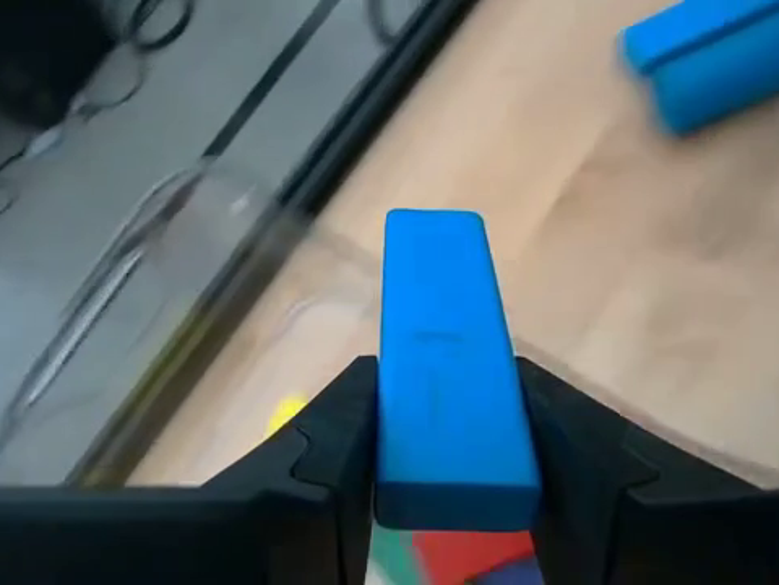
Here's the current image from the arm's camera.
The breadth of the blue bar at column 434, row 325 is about 2.4 centimeters.
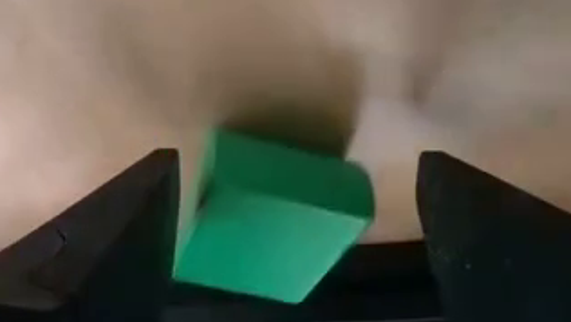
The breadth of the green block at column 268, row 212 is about 3.0 centimeters.
